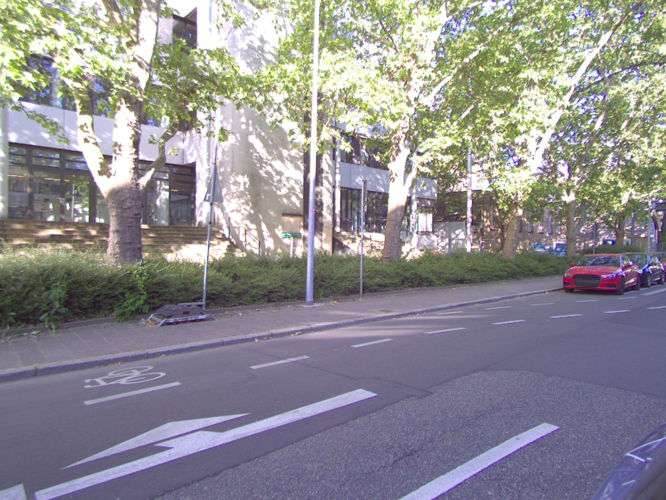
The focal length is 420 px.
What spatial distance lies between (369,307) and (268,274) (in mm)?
2637

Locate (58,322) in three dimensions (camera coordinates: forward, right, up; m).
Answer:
(6.83, -4.65, -1.18)

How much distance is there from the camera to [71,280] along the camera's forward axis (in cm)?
705

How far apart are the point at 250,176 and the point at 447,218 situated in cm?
3318

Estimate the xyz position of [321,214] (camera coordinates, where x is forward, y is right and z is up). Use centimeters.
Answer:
(2194, -60, 179)

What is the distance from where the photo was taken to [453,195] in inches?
1664

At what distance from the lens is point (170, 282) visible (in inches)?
324

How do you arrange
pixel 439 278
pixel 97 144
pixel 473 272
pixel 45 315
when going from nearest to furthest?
1. pixel 45 315
2. pixel 97 144
3. pixel 439 278
4. pixel 473 272

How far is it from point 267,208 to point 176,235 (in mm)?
4703

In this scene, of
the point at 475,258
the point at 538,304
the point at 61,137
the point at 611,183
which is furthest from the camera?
the point at 611,183

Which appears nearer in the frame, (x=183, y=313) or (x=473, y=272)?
(x=183, y=313)

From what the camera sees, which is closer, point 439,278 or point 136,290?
point 136,290

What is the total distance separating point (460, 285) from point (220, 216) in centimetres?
1058

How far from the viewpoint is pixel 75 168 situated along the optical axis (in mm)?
25885

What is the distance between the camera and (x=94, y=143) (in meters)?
8.40

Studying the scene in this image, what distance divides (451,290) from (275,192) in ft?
31.2

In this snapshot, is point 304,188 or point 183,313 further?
point 304,188

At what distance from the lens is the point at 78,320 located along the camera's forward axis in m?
7.00

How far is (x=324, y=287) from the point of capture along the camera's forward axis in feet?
37.7

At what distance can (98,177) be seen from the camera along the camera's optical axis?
8.21 meters

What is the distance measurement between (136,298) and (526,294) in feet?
41.3

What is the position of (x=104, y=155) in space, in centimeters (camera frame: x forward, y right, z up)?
(845, -476, 189)

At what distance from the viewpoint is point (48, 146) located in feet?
57.1
